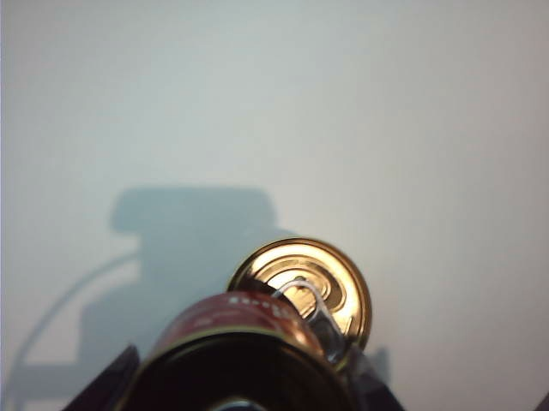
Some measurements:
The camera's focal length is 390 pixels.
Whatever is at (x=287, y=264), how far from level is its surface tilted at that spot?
~9 degrees
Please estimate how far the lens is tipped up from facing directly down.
~11 degrees
